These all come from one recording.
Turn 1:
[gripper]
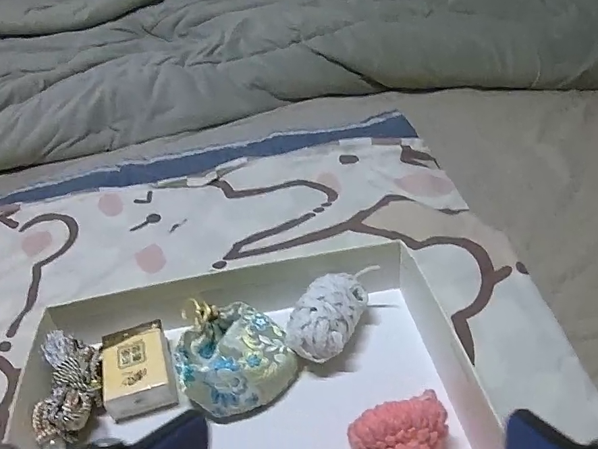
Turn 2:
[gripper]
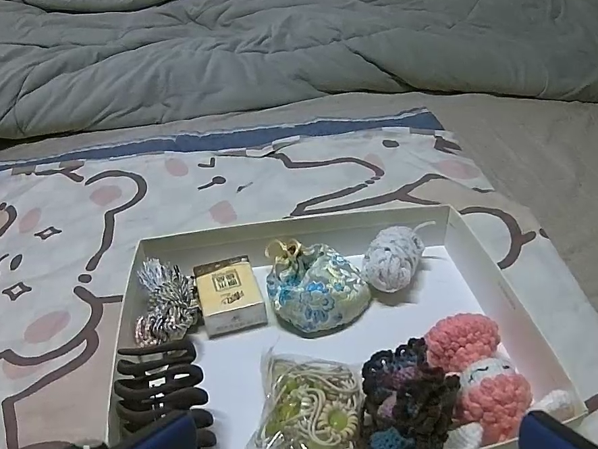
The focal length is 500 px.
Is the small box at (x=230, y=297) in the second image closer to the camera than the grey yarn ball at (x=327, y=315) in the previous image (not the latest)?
no

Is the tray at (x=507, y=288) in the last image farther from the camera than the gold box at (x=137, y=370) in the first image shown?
yes

